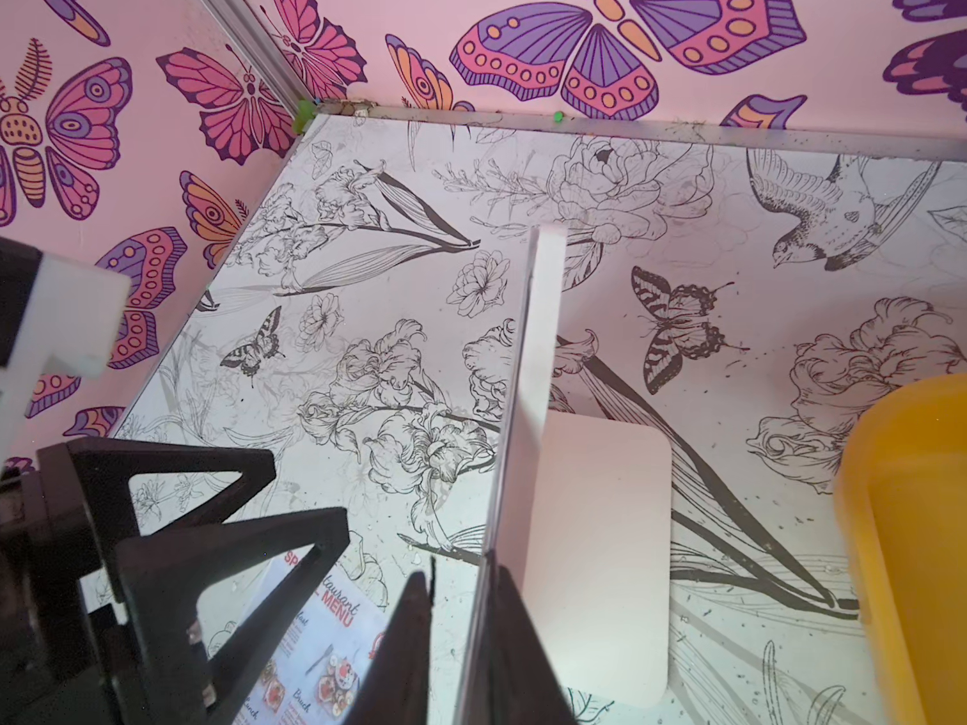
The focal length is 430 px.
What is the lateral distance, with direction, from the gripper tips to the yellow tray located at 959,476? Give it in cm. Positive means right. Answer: 26.0
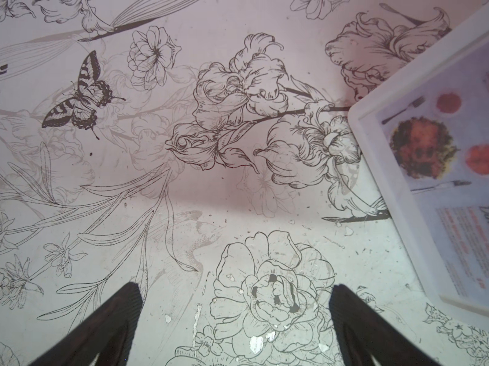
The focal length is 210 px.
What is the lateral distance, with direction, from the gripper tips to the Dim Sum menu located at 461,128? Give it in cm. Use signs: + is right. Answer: 12.6
